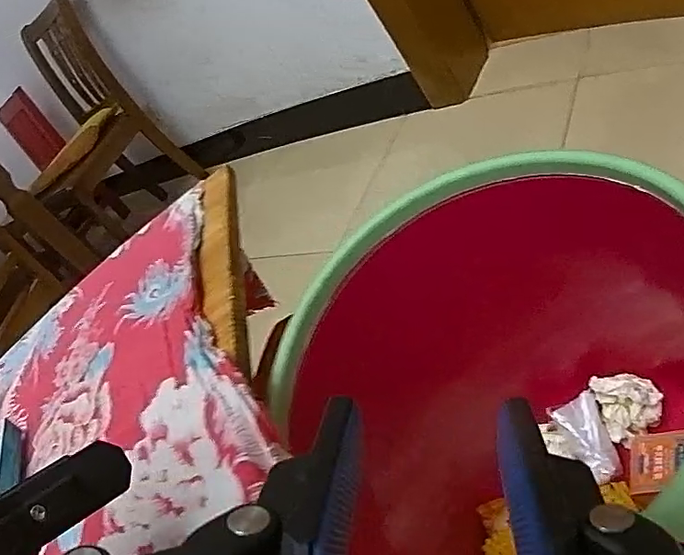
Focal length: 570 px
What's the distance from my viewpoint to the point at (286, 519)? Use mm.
83 mm
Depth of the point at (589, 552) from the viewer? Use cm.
6.9 cm
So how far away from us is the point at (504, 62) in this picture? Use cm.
140.7 cm
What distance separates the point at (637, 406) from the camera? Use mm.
362 mm
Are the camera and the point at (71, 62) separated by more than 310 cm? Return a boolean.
false
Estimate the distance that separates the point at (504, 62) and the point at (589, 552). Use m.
1.528 m
